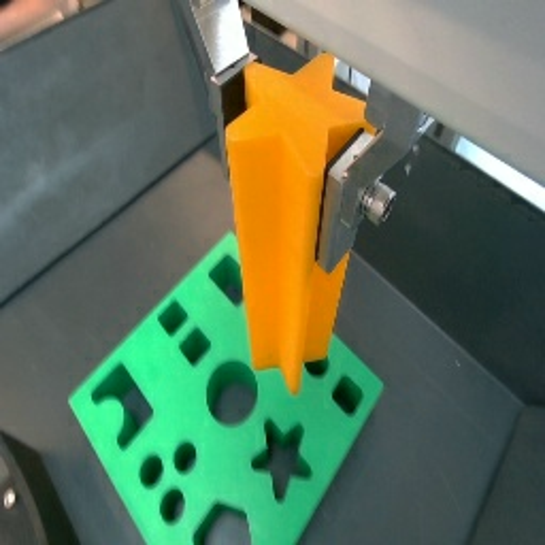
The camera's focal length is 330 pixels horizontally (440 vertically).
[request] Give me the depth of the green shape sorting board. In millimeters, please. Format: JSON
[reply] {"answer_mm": 328}
